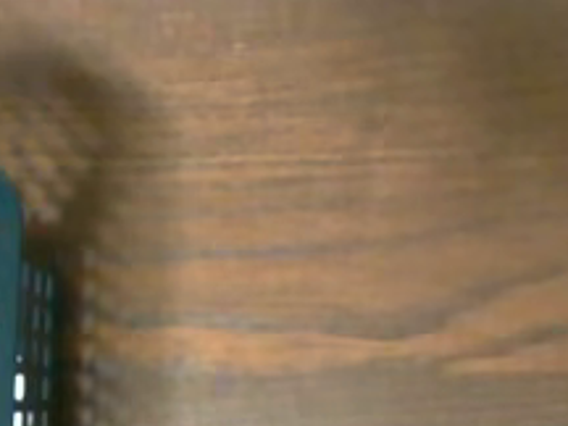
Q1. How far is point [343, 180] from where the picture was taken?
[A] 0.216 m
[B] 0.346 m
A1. B

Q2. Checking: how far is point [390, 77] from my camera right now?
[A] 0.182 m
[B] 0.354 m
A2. B

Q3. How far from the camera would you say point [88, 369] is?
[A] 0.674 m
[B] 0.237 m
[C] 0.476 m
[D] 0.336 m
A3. D

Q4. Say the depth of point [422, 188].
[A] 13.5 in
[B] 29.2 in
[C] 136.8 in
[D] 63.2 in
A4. A

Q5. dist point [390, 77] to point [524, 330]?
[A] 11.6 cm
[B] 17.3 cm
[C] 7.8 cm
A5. A

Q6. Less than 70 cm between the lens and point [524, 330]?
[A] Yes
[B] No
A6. A

